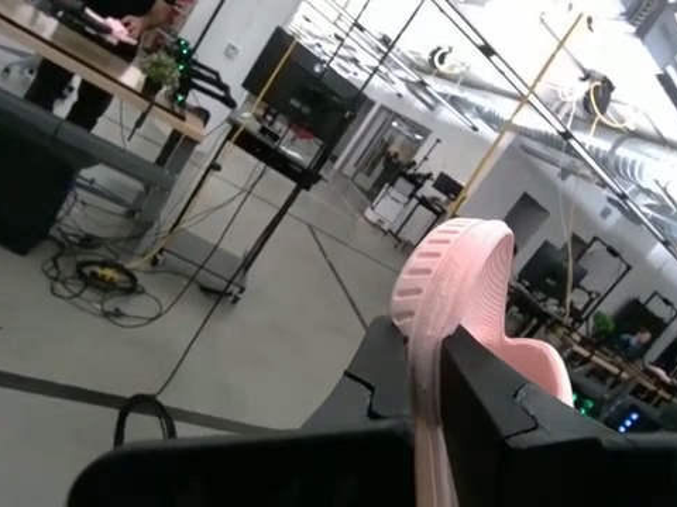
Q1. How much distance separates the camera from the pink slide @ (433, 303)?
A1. Roughly 0.10 m.

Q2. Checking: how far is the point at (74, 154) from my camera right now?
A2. Roughly 2.12 m.

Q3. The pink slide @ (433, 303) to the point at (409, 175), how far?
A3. Roughly 5.93 m.

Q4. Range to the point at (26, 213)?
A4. Roughly 2.13 m.

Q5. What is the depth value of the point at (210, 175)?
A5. Roughly 2.76 m.

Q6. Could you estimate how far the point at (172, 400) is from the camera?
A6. Roughly 1.95 m.

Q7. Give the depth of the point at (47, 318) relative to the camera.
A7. Roughly 1.91 m.

